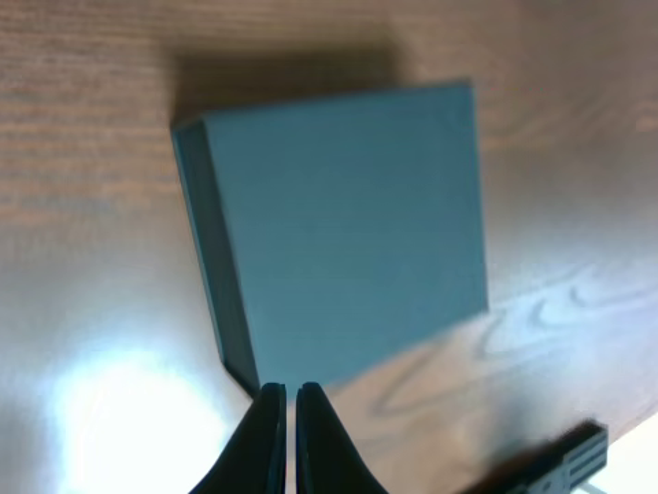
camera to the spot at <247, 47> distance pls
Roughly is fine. 32 cm
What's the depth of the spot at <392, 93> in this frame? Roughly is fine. 29 cm
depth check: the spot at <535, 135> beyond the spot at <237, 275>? Yes
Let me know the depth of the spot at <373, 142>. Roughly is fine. 29 cm
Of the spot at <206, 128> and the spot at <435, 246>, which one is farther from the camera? The spot at <435, 246>
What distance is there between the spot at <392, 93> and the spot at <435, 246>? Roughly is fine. 11 cm
